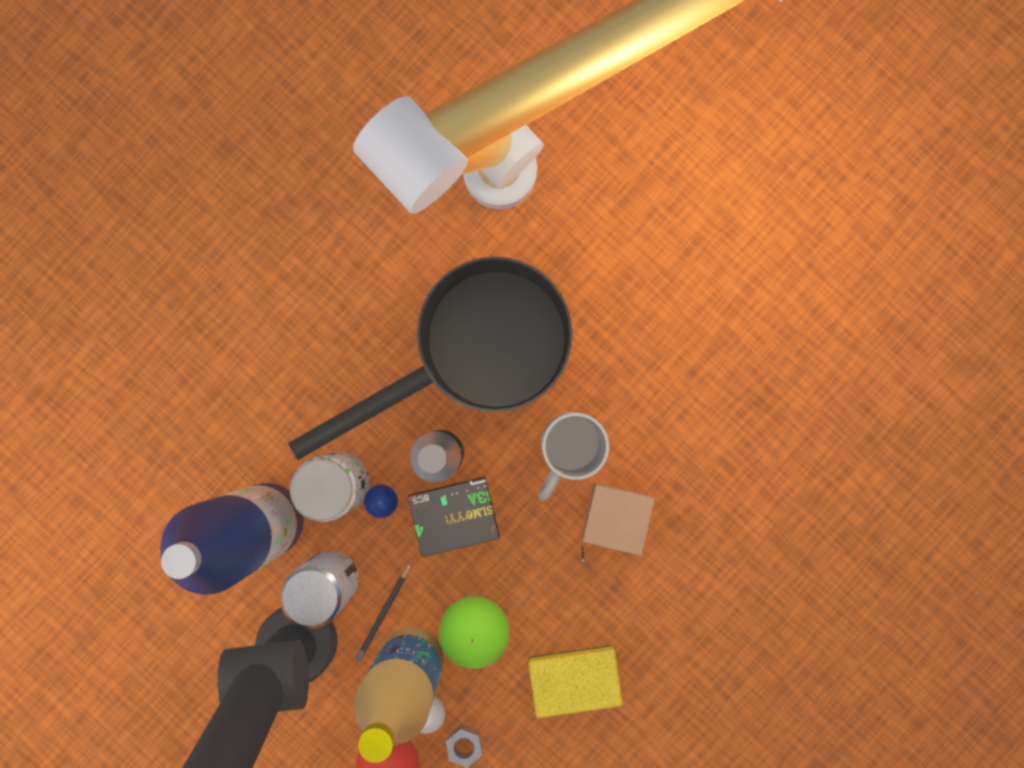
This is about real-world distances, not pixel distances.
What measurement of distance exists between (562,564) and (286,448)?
0.353 meters

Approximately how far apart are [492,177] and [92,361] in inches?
21.18

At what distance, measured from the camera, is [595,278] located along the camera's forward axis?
1.206 metres

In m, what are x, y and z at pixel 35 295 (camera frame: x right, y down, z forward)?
(-0.566, -0.105, 1.211)

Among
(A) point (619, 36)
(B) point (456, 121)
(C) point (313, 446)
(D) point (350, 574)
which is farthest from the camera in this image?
(D) point (350, 574)

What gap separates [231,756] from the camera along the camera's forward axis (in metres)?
0.844

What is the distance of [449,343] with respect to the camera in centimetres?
120.2

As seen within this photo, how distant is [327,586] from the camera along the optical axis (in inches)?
42.56

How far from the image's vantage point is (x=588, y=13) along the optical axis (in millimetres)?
1211

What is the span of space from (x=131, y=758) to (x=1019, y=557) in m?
1.070

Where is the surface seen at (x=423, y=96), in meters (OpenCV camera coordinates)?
(-0.105, -0.341, 1.211)

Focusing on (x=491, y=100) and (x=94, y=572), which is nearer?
(x=491, y=100)

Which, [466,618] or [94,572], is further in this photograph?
[94,572]

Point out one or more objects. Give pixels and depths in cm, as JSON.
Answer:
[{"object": "jar", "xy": [329, 486], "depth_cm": 108.3}, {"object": "bottle", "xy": [437, 455], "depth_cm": 107.9}]

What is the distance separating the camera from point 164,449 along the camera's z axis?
1207 mm

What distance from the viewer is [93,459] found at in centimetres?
120.8

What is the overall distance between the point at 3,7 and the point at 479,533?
844 millimetres

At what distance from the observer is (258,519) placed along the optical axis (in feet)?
3.344
